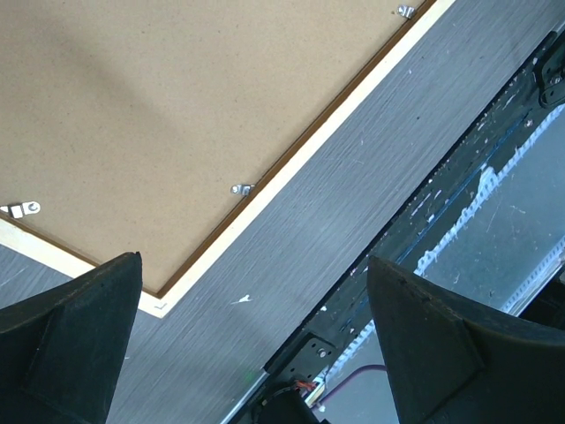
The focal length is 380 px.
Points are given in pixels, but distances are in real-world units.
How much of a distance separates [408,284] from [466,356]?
3.2cm

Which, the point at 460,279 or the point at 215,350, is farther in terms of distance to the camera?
the point at 460,279

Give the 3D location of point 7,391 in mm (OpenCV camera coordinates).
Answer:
(-51, 33, 67)

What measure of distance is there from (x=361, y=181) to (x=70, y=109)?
0.897ft

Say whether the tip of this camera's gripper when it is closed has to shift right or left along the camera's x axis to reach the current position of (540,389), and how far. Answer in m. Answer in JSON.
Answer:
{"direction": "right", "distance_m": 0.051}

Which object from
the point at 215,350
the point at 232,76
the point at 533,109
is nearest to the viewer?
the point at 232,76

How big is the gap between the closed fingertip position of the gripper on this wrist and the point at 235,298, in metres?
0.237

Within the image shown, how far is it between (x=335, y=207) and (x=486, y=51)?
0.228 metres

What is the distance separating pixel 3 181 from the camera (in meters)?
0.213

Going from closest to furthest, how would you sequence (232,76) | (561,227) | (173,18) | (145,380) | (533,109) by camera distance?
(173,18)
(232,76)
(145,380)
(533,109)
(561,227)

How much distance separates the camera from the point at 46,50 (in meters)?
0.199

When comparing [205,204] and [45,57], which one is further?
[205,204]

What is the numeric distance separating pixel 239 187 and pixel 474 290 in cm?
52.7

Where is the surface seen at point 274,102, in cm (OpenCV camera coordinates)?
(-0.7, -8.3, 29.0)

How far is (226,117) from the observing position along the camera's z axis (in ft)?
0.897

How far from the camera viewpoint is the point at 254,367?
0.442m

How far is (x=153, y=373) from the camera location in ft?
1.179

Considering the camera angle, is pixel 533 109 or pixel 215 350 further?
pixel 533 109

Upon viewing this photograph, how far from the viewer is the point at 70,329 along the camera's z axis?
3.52 inches

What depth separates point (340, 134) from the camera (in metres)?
0.352

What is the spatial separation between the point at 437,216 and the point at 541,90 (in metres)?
0.197

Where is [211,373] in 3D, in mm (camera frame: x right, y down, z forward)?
(-77, 174, 405)

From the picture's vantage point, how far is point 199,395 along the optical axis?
0.412 m

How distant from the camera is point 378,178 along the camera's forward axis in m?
0.408

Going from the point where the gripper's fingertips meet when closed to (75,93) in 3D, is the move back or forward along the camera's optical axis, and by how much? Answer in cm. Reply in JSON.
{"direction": "forward", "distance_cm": 6.6}

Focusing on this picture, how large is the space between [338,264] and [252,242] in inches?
5.05

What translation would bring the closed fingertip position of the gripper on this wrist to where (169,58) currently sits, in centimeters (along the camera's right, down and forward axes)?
(-5.9, -11.5, 8.7)
